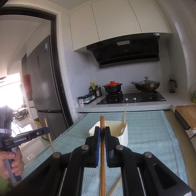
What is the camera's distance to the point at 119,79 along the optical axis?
134.4cm

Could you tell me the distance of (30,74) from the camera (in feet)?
4.291

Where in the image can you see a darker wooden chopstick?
(103, 158)

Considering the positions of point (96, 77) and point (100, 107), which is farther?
point (96, 77)

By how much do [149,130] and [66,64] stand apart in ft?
3.391

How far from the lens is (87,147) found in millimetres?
73

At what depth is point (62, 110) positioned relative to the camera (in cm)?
107.6

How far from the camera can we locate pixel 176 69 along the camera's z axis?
0.780 metres

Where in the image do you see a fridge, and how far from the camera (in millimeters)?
(46, 84), 1126 millimeters

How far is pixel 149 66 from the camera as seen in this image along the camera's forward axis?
3.622 feet

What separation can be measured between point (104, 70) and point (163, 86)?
933 millimetres

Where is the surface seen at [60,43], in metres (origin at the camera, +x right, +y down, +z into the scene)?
(-0.433, -0.625, 0.869)

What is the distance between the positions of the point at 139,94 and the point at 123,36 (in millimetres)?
750

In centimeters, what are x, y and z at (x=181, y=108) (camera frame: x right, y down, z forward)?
(59.1, 6.5, 45.9)

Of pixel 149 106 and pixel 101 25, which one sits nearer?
pixel 149 106

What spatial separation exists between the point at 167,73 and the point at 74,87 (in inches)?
50.62

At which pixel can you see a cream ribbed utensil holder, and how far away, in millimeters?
(123,138), 349 millimeters

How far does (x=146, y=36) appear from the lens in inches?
28.58

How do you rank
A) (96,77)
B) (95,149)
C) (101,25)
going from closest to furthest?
(95,149)
(101,25)
(96,77)

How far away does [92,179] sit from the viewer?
252 mm
